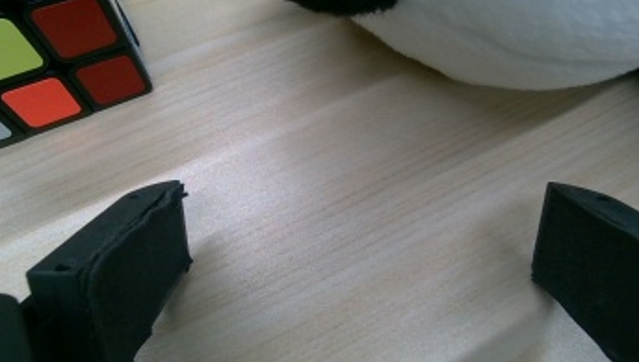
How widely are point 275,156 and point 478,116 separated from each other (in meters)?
0.06

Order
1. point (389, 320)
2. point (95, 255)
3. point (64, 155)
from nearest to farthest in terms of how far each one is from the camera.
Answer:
point (95, 255) < point (389, 320) < point (64, 155)

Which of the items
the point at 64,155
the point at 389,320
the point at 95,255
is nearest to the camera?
the point at 95,255

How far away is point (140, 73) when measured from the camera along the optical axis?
118 millimetres

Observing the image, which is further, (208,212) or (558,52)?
(208,212)

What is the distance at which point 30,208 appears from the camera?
0.11 m

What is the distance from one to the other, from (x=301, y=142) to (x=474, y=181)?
1.95 inches

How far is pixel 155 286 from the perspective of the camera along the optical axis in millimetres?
75

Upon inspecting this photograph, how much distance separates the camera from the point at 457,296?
9.6 cm

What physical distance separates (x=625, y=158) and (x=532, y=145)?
0.03m

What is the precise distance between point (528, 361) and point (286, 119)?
0.288 feet

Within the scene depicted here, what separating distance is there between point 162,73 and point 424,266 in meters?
0.10

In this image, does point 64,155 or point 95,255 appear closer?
point 95,255

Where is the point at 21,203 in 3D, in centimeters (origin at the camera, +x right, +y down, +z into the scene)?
(-8.1, 0.6, 11.0)

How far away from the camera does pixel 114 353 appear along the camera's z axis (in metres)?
0.06

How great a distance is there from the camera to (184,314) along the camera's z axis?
96 millimetres

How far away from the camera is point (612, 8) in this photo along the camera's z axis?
0.216 feet

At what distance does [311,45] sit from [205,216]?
0.07 metres

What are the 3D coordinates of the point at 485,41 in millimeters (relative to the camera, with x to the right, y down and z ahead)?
(34, -28, 80)

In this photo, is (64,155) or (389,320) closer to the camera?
(389,320)

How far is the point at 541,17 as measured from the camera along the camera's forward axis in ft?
0.23

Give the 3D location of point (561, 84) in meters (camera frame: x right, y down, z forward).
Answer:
(0.054, -0.021, 0.088)

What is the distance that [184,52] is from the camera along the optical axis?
13.4 cm
